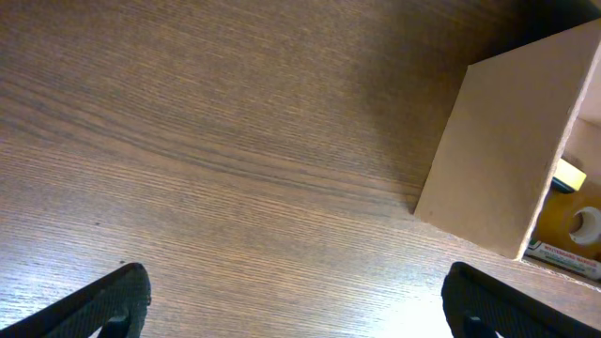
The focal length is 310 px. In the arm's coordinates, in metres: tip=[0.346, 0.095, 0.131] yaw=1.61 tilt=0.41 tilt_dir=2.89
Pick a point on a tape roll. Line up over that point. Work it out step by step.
Tape roll: at (570, 214)
Where the gripper would land: (276, 202)
Gap right in the image ~ 0.264 m
Gap up in the image ~ -0.015 m
Image right, in the arm's axes = (cos(yaw), sin(yaw)) = (cos(1.61), sin(1.61)) = (-0.039, 0.999)
Image up, in the arm's axes = (-sin(yaw), cos(yaw)) = (-0.999, -0.039)
Move = gap right * image right + gap up * image up = 0.264 * (-0.039, 0.999) + (-0.015) * (-0.999, -0.039) = (0.005, 0.264) m
New position = tip + move = (0.346, 0.095) + (0.005, 0.264) = (0.351, 0.359) m
Length of the move = sqrt(0.005**2 + 0.264**2) = 0.264 m
Lined up before the move (within 0.02 m)? 0.264 >= 0.02, so no
